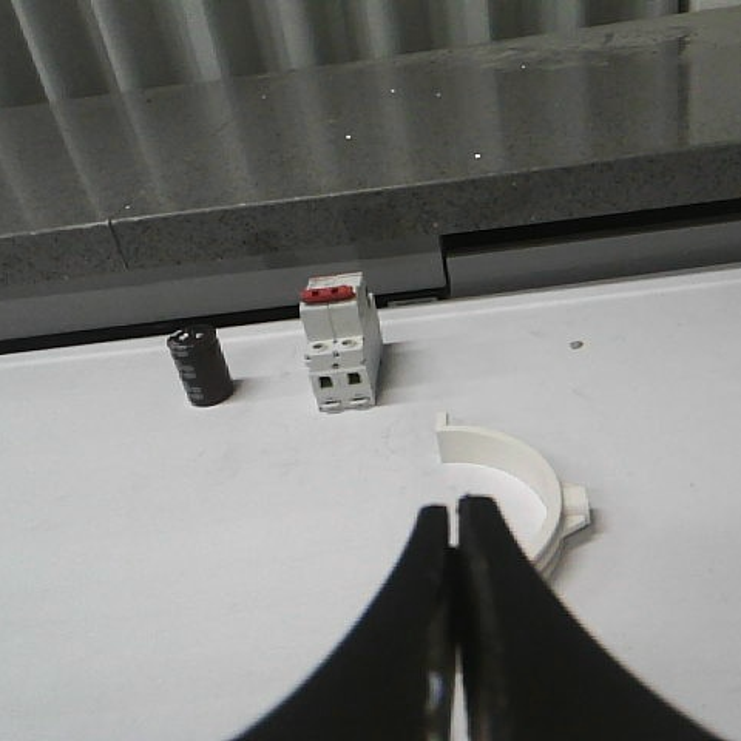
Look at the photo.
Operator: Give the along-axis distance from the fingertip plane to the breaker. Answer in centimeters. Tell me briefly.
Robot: Close to 33.5 cm.
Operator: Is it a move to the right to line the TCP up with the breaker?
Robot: no
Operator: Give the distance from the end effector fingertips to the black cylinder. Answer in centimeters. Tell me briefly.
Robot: Around 39.8 cm, I'd say.
